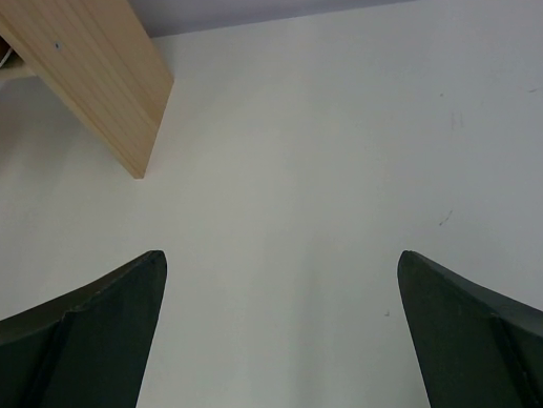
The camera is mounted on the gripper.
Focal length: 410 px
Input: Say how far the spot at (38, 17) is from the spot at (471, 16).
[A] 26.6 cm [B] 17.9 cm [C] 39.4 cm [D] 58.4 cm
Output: D
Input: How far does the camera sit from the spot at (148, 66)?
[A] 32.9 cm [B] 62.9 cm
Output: B
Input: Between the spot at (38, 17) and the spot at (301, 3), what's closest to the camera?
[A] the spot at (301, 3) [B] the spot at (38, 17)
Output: B
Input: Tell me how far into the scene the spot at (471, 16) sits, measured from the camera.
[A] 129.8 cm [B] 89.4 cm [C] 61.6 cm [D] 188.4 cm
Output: C
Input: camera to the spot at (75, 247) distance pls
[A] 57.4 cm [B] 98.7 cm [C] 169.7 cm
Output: A
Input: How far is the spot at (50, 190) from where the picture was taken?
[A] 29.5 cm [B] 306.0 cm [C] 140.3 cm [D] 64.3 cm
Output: D
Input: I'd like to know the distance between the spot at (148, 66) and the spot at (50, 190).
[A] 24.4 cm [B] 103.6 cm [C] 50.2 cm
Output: A
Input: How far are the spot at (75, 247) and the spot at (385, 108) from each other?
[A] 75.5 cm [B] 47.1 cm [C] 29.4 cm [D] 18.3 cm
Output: B
